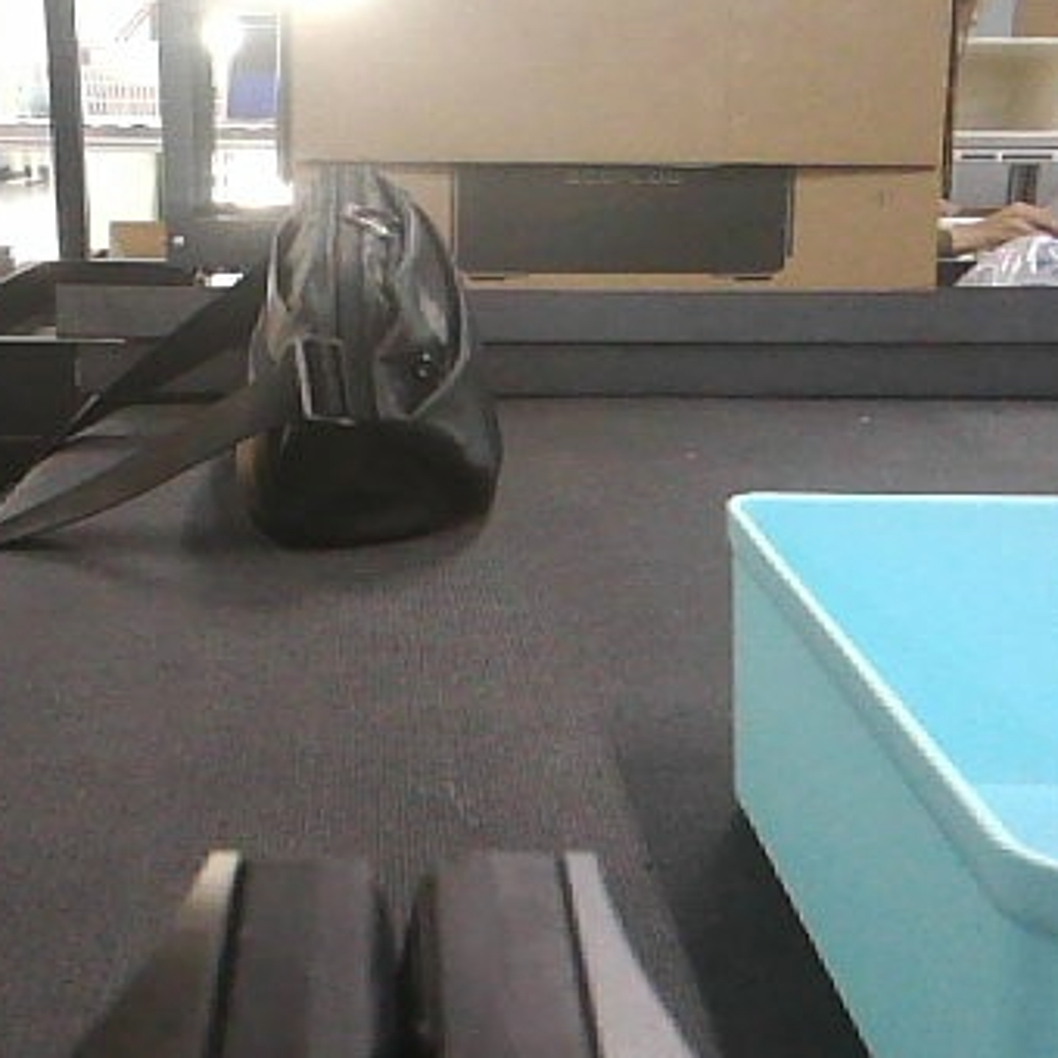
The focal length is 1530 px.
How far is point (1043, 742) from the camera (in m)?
0.513
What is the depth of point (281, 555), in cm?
78.8
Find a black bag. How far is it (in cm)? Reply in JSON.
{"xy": [359, 421], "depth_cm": 80.1}
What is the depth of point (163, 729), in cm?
58.4
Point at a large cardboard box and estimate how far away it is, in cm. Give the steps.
Pixel: (686, 101)
Endpoints: (284, 122), (943, 132)
Apparent size = sqrt((943 - 284)^2 + (132 - 122)^2) = 659 px
Actual size: about 47.5 cm
Distance from the camera = focal length * actual size / apparent size = 1530 * 47.5 / 659 = 110.3 cm
